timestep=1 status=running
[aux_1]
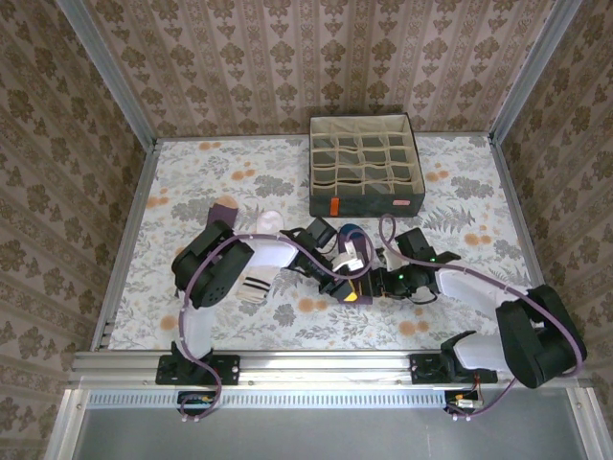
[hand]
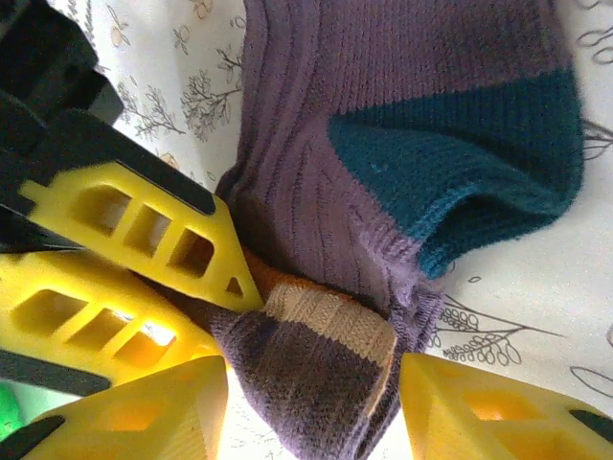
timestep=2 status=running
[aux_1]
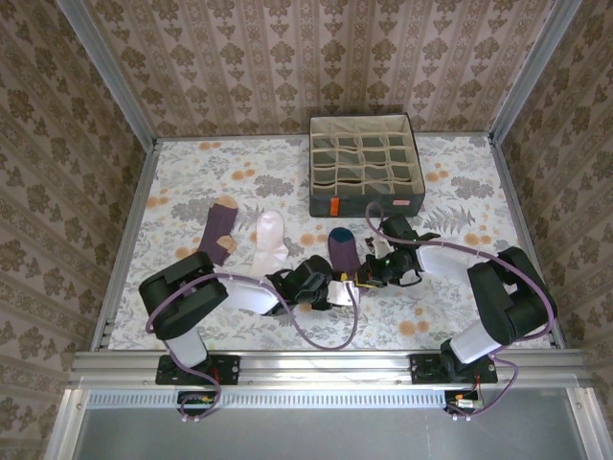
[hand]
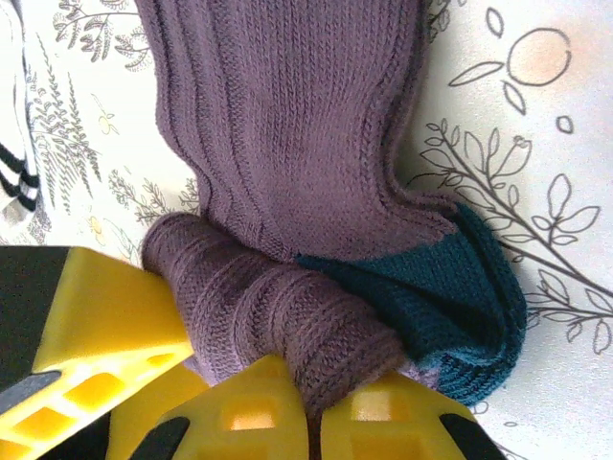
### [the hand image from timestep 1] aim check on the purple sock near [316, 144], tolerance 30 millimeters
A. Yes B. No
B

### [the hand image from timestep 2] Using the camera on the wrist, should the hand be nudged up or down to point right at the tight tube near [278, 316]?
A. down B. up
B

